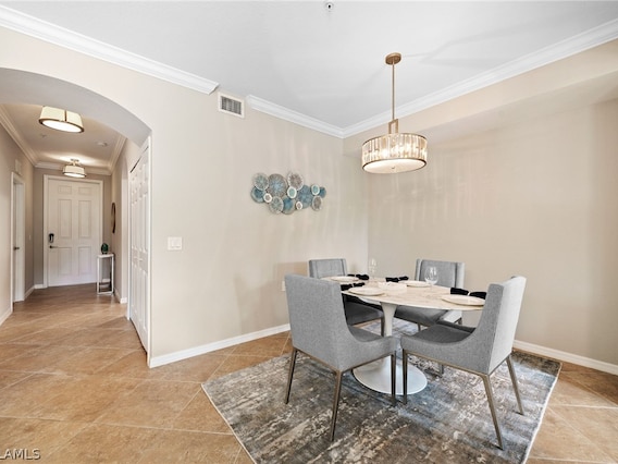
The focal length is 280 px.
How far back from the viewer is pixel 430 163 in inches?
144

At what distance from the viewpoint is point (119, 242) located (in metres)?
5.02

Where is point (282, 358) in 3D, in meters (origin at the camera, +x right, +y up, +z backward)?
(-0.25, -1.21, -2.65)

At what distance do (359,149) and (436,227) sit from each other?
1501mm

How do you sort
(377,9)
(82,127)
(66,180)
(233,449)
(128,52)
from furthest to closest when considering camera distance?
(66,180) > (82,127) > (128,52) > (377,9) > (233,449)

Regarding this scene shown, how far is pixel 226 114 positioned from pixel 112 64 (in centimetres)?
102

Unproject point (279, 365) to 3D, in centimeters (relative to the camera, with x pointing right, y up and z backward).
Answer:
(-27, -121, -251)

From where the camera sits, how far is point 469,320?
3.39m

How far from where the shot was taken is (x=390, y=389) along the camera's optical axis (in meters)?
2.09

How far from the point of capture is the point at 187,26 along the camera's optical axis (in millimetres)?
2060

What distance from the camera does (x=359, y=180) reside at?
437cm

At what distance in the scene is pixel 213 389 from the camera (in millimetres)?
2129

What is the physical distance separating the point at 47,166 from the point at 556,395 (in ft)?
28.7

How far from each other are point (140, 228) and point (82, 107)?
47.5 inches

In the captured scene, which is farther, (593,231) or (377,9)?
(593,231)

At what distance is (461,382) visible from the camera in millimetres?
2215

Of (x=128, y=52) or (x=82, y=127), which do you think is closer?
(x=128, y=52)

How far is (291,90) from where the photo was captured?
2.99 metres

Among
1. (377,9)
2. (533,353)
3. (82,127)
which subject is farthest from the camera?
(82,127)

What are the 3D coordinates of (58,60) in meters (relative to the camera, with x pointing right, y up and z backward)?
(-1.88, 1.28, -2.09)

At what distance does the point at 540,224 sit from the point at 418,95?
1.85 metres

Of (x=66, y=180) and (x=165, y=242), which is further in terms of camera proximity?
(x=66, y=180)

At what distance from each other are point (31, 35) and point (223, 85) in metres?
1.41
